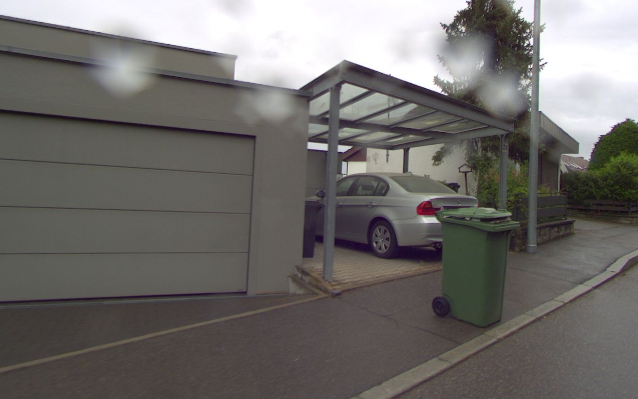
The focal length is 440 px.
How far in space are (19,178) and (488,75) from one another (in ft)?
33.4

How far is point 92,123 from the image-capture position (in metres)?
5.46

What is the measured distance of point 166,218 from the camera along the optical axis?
5.83 meters

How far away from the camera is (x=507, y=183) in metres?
8.44

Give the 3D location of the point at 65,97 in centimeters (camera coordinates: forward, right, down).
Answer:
(528, -305, -118)

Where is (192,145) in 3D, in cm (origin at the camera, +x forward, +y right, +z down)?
(592, -170, -71)

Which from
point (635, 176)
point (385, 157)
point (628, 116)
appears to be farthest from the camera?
point (628, 116)

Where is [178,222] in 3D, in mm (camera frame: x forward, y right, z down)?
(5883, -1862, 283)

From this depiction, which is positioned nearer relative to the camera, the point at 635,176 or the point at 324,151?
the point at 324,151

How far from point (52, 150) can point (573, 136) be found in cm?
1665

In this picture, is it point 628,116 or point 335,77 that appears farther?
point 628,116

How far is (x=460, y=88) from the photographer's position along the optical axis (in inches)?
441

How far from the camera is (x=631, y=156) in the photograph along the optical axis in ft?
57.9

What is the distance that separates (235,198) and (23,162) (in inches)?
99.3

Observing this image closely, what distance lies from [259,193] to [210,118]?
3.93ft

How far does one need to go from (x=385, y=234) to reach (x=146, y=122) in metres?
4.01

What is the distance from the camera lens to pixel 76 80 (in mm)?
5314

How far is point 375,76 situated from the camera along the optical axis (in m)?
5.71

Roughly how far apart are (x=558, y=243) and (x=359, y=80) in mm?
6235

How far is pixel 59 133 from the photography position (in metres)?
5.34

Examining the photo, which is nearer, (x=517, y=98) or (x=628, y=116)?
(x=517, y=98)

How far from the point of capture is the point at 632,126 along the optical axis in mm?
20961

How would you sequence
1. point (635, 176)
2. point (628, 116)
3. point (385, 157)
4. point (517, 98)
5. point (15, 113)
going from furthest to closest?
point (628, 116) > point (635, 176) > point (385, 157) > point (517, 98) > point (15, 113)
